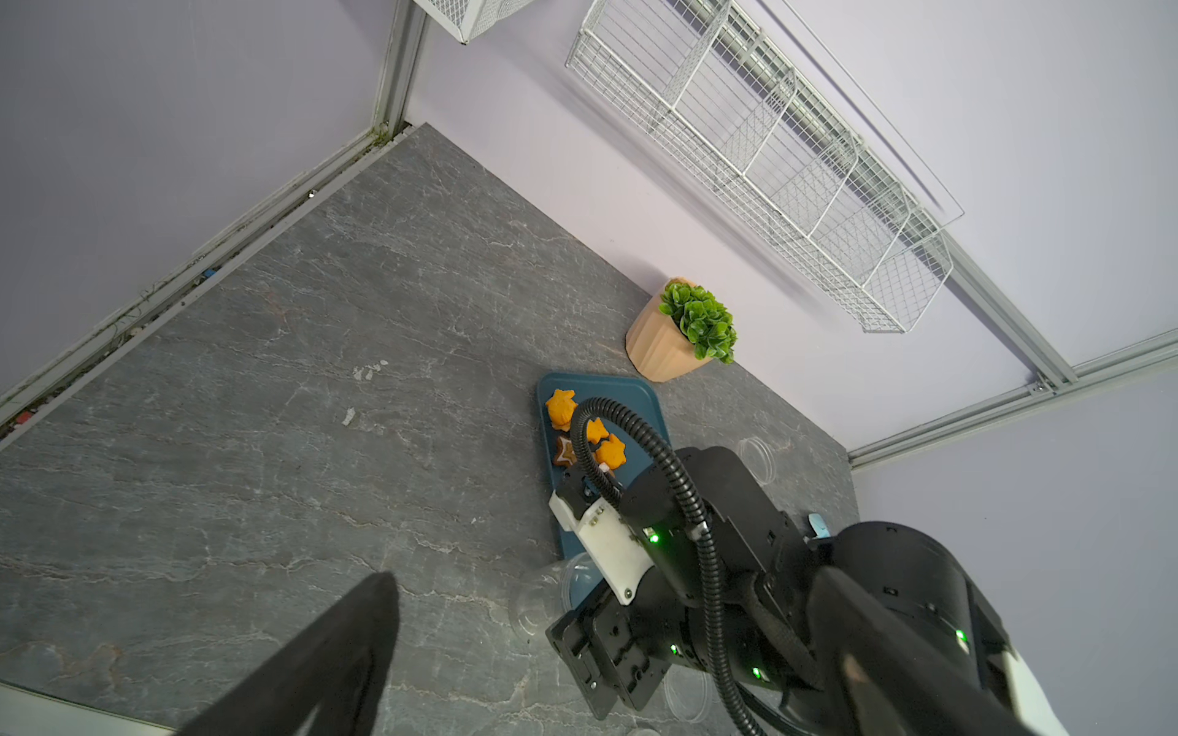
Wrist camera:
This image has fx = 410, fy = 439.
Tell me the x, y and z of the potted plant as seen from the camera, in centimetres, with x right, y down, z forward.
(12.4, -3.9, 58.8)
